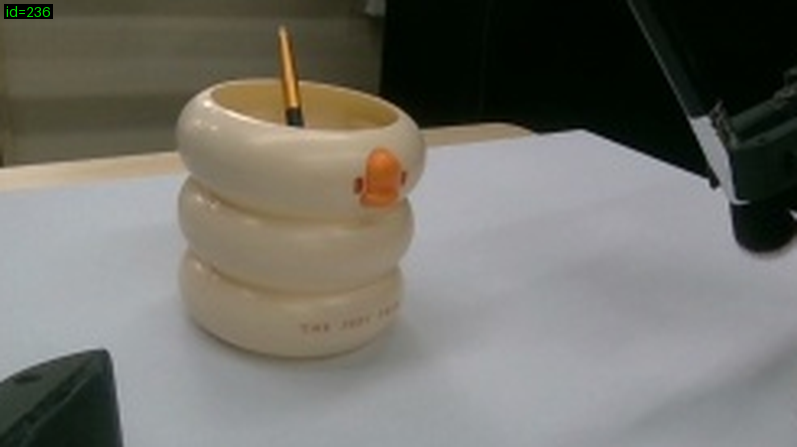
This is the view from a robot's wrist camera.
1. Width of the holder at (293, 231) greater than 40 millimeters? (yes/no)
Yes
